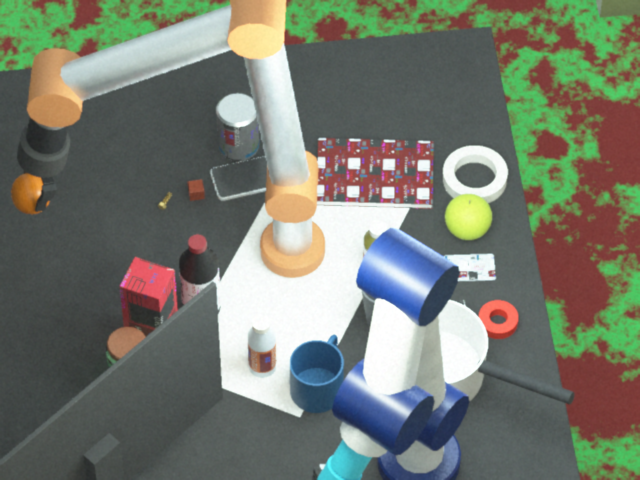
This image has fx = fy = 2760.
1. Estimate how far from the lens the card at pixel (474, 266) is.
Approximately 15.7 feet.
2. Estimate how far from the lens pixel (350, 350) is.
Approximately 15.4 feet.
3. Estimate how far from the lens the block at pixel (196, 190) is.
Approximately 15.9 feet.
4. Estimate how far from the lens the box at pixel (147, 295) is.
Approximately 14.9 feet.
